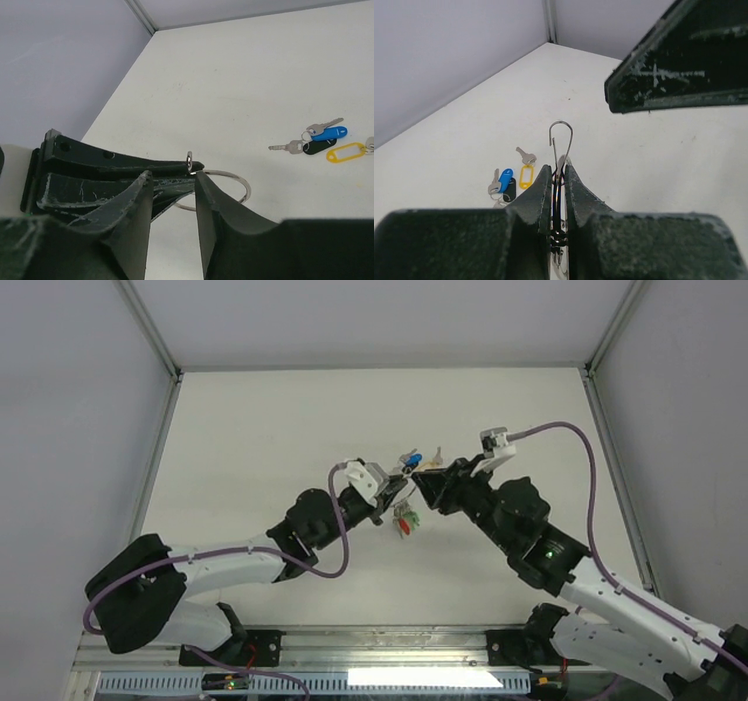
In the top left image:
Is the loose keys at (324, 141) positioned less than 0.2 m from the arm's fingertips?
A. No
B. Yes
A
